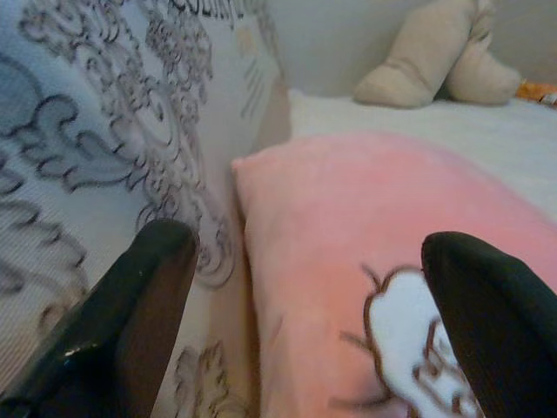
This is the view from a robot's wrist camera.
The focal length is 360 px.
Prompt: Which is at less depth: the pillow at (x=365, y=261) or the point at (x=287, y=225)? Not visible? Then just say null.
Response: The pillow at (x=365, y=261).

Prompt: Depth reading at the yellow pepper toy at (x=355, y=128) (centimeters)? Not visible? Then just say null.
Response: null

